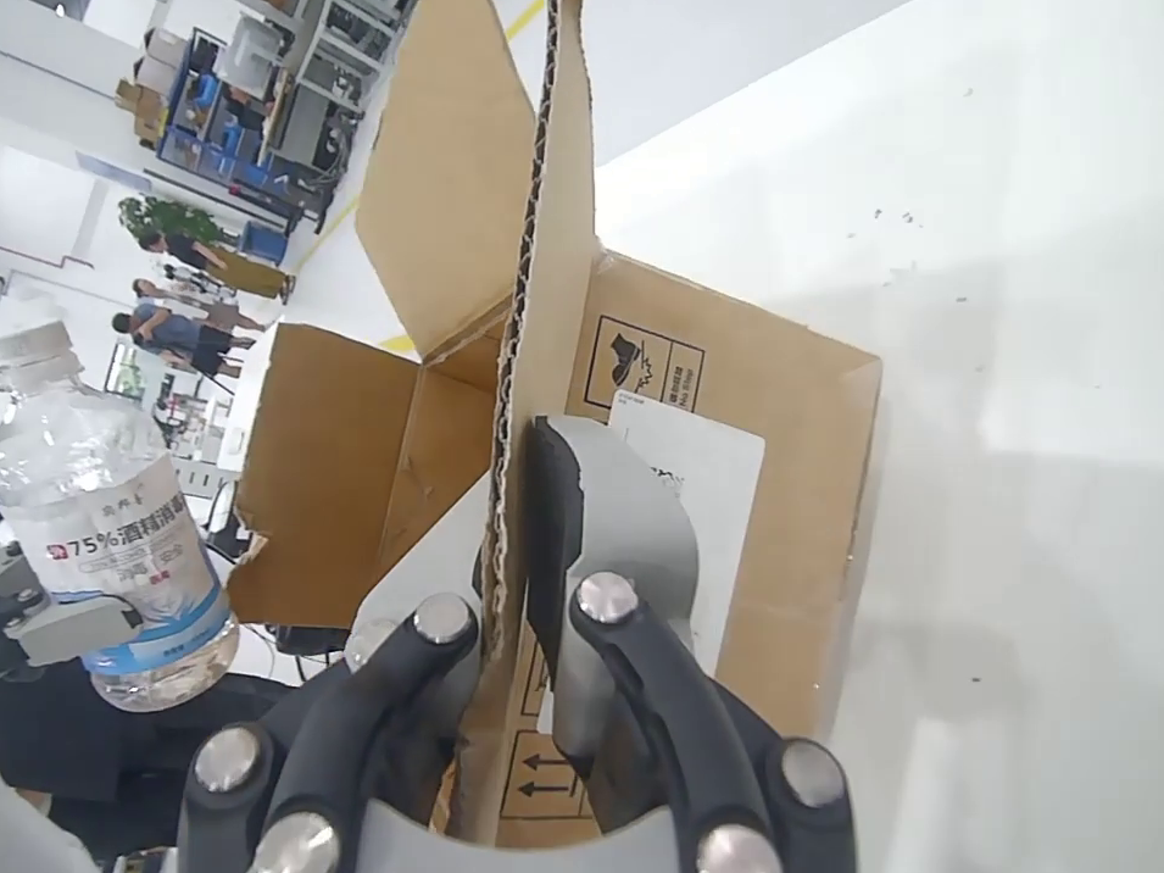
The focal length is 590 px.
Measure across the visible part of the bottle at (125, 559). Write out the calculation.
Actual span: about 18.3 cm
Edges: (8, 335), (196, 694)
Span in the image = sqrt((196 - 8)^2 + (694 - 335)^2) = 405 px
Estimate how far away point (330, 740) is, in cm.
7.0
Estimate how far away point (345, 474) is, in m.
0.395
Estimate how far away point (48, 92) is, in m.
4.744
